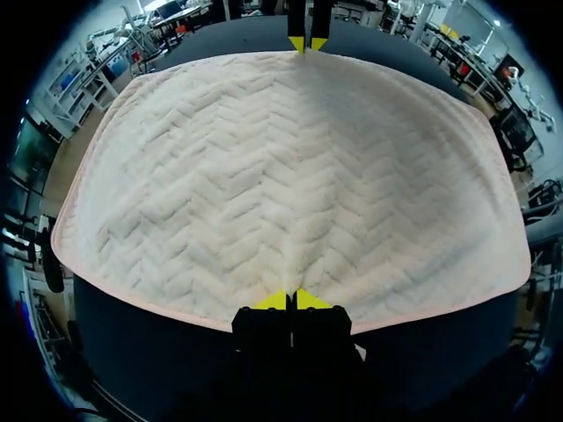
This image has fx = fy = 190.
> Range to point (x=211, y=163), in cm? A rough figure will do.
13 cm
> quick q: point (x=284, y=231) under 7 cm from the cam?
no
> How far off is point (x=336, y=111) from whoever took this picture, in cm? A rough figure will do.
15 cm
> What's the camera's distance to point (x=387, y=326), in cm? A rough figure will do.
10 cm
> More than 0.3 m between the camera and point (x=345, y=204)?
no
